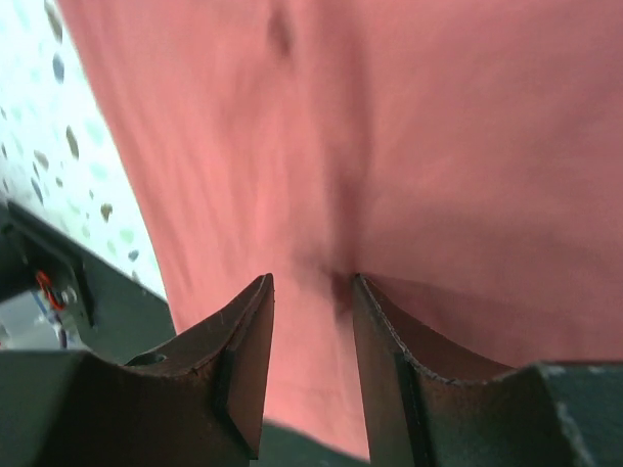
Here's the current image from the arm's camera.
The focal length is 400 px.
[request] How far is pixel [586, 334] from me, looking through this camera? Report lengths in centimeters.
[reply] 10.7 cm or so.
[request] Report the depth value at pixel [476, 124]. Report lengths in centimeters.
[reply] 10.8 cm or so.
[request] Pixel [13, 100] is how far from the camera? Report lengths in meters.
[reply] It's about 0.285 m away.
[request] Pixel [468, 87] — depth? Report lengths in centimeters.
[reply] It's about 10.6 cm away.
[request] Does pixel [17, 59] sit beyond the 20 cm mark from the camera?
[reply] yep
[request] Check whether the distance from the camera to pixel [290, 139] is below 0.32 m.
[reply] yep
